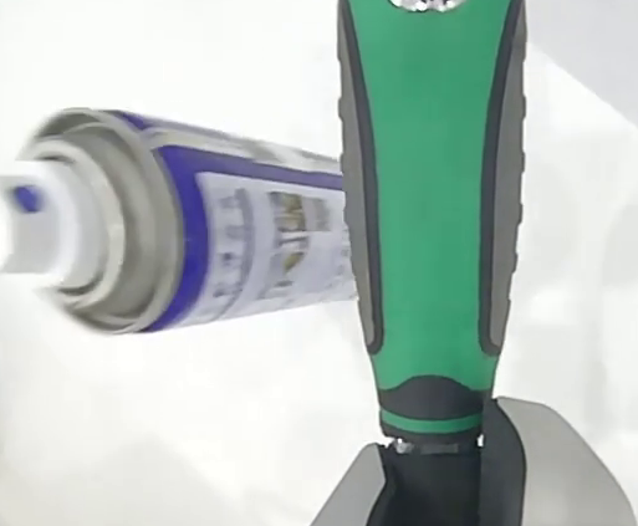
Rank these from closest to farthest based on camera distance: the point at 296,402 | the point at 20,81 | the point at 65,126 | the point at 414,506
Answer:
the point at 414,506 → the point at 65,126 → the point at 296,402 → the point at 20,81

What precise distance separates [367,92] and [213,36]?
153mm

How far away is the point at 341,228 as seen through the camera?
0.183 meters

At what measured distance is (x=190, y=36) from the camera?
0.240 m

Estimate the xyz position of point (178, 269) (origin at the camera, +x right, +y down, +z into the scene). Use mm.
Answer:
(-29, 3, 137)

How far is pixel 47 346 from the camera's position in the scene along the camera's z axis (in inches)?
12.01

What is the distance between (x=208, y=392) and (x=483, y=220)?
186mm

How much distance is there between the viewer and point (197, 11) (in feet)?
0.780

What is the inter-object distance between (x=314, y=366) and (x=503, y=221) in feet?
0.461

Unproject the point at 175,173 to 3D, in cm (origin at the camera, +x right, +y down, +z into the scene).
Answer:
(-2.8, -1.6, 13.6)

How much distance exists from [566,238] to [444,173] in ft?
0.319

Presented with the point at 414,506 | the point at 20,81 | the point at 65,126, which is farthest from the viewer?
the point at 20,81

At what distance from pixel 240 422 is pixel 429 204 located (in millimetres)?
177

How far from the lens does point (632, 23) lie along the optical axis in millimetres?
714

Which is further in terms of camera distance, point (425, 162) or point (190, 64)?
point (190, 64)

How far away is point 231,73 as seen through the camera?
23.2 centimetres

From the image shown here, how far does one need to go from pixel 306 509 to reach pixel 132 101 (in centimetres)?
16.7

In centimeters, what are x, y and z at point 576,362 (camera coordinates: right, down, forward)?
(7.7, 3.0, 17.3)

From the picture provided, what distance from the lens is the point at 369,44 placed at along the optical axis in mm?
94

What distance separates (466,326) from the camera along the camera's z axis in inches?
3.86

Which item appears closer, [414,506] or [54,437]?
[414,506]

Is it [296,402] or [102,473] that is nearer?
[296,402]

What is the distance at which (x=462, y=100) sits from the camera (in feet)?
0.297
